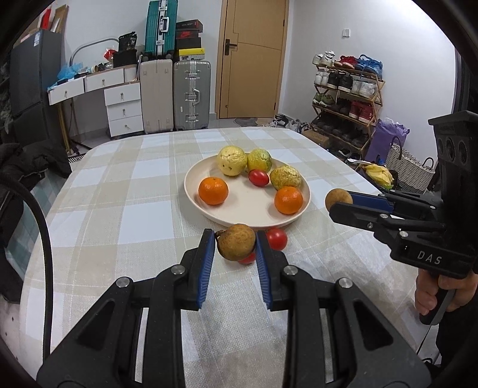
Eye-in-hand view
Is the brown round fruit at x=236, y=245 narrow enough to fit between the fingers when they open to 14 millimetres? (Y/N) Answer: N
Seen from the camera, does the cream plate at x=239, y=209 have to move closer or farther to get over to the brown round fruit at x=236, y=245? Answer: closer
